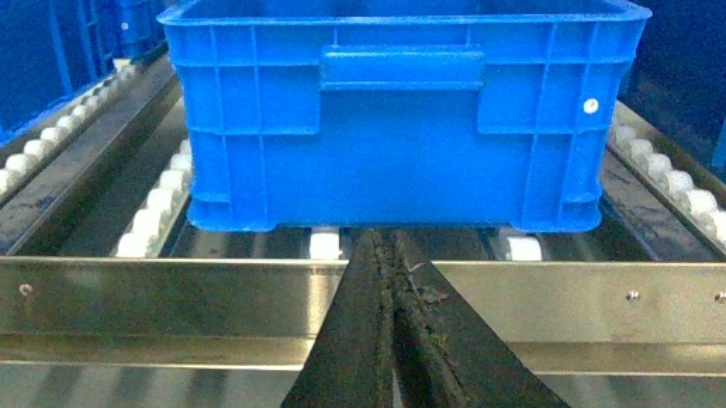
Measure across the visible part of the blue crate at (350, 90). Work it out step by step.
True size ~ 29.3 cm
Opposite edges: (183, 90), (616, 90)
Size in the image = 616 - 183 = 433 px
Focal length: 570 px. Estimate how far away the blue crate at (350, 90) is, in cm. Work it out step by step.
Depth = focal length * true size / size in the image = 570 * 29.3 / 433 = 38.6 cm
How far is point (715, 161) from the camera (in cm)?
50.8
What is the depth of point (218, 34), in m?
0.362
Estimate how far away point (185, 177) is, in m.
0.542
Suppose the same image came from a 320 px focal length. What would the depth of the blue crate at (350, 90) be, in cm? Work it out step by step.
Depth = focal length * true size / size in the image = 320 * 29.3 / 433 = 21.7 cm
